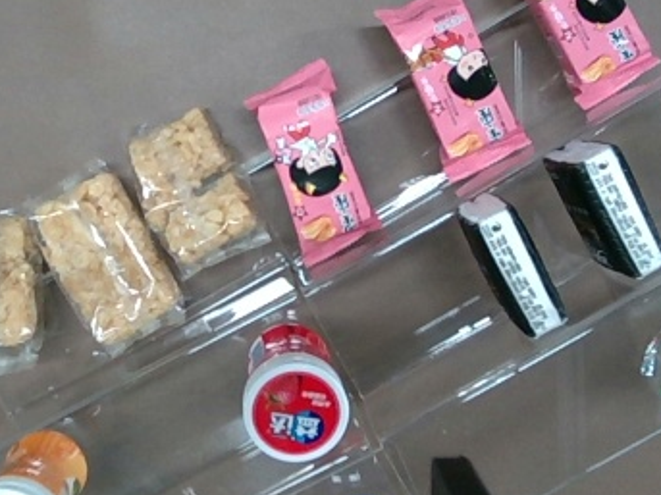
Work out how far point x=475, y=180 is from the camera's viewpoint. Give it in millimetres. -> Approximately 503 millimetres
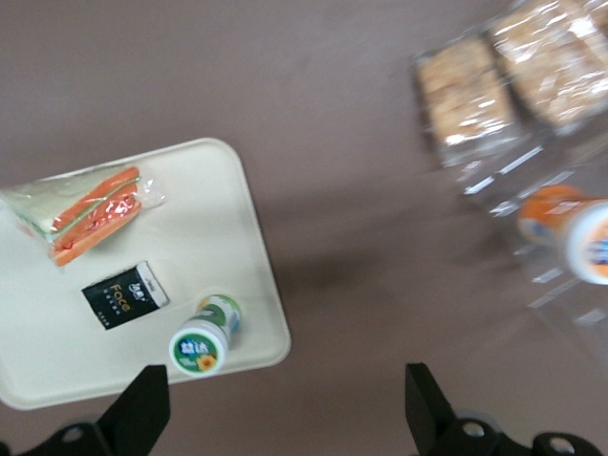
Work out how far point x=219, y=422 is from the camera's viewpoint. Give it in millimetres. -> Approximately 516 millimetres
